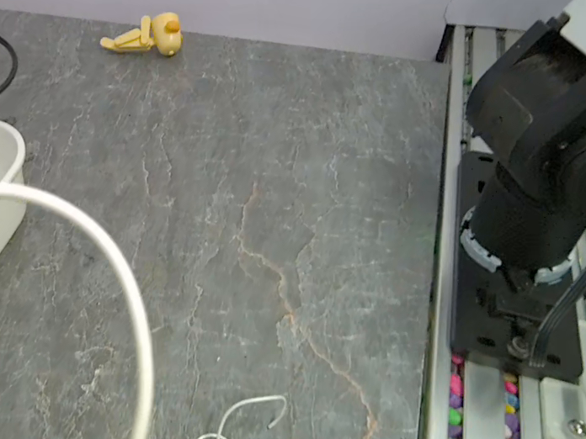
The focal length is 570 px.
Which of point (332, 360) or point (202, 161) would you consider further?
point (202, 161)

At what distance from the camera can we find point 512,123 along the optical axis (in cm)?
37.8

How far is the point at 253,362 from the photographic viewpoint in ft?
1.276

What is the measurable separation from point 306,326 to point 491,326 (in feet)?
0.374

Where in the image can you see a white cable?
(143,347)

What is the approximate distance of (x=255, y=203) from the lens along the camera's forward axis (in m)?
0.493

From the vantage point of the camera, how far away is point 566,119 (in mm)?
358

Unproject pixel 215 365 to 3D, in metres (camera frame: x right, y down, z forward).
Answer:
(-0.052, 0.091, 0.382)

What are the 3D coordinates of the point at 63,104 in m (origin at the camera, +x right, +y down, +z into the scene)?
(-0.238, -0.115, 0.564)

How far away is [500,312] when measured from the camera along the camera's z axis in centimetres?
43.0

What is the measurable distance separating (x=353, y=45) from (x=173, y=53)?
22.3 cm

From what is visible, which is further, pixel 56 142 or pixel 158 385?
pixel 56 142

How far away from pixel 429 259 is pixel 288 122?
0.603 feet

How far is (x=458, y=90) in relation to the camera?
24.90 inches

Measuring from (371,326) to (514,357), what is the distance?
8.1 centimetres

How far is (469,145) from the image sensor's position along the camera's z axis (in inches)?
22.47

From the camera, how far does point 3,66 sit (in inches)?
23.80

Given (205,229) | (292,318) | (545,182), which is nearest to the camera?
(545,182)
